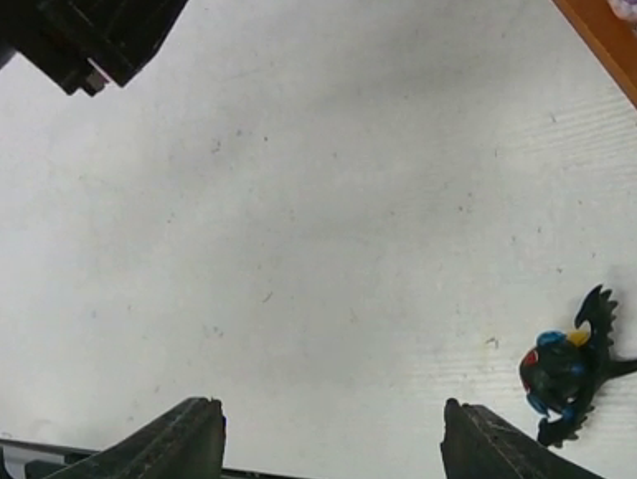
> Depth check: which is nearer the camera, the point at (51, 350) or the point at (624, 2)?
The point at (624, 2).
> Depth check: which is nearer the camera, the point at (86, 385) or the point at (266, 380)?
The point at (266, 380).
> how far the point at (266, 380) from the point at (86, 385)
About 23.8 cm.
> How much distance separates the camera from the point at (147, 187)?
About 57.5 cm.
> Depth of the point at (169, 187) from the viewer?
About 56.0 cm.
